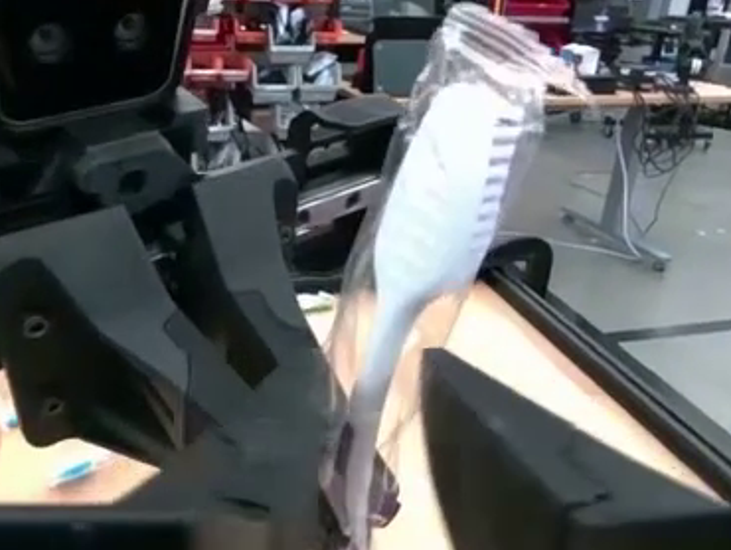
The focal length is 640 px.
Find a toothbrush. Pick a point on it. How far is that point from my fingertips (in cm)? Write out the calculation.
Where the fingertips would meet: pixel (366, 372), depth ≈ 10.9 cm
Toothbrush: pixel (441, 214), depth ≈ 9.9 cm
Forward = object depth - fingertip depth = 9.9 - 10.9 = -1.0 cm
Right of the fingertips ≈ 1.1 cm
Down from the fingertips ≈ -2.6 cm
Total distance = sqrt(forward^2 + right^2 + down^2) = sqrt((-1.0)^2 + 1.1^2 + (-2.6)^2) = 3.0 cm
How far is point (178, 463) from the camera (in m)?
0.066
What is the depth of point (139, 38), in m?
0.144
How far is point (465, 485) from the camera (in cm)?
8.3
